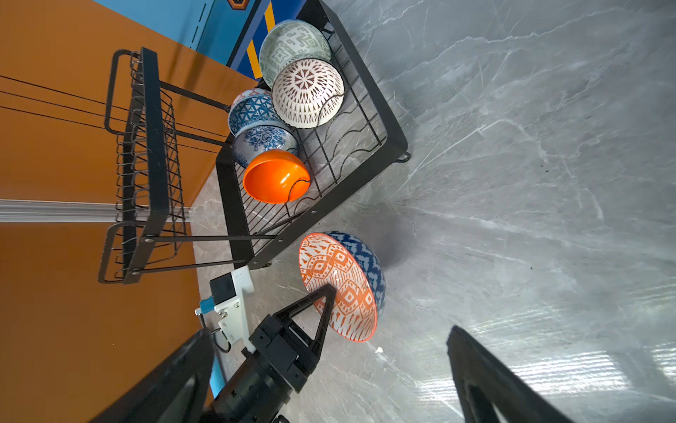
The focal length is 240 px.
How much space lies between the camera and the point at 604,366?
19.6 cm

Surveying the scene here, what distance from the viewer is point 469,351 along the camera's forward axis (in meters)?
0.08

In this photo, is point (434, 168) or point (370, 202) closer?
point (434, 168)

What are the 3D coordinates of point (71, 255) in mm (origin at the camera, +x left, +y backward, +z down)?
(754, -691, 138)

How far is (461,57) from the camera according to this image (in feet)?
0.93

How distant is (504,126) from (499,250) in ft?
0.40

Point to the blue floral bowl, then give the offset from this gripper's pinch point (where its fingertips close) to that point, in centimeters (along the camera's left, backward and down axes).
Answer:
(265,141), offset (11.3, -32.4, -15.6)

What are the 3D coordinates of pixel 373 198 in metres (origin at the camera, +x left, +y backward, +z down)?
(-0.065, -0.353, -0.009)

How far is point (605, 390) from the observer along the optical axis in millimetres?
195

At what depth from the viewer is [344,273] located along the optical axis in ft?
0.87

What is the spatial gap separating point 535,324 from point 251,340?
10.65 inches

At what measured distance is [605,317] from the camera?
19.7 centimetres

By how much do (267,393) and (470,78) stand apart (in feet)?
1.24

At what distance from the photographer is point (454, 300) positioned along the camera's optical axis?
0.27 meters

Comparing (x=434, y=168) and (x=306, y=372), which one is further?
(x=434, y=168)

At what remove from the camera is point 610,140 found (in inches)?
7.88

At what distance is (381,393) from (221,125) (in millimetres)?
707

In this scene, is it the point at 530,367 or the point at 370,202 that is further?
the point at 370,202
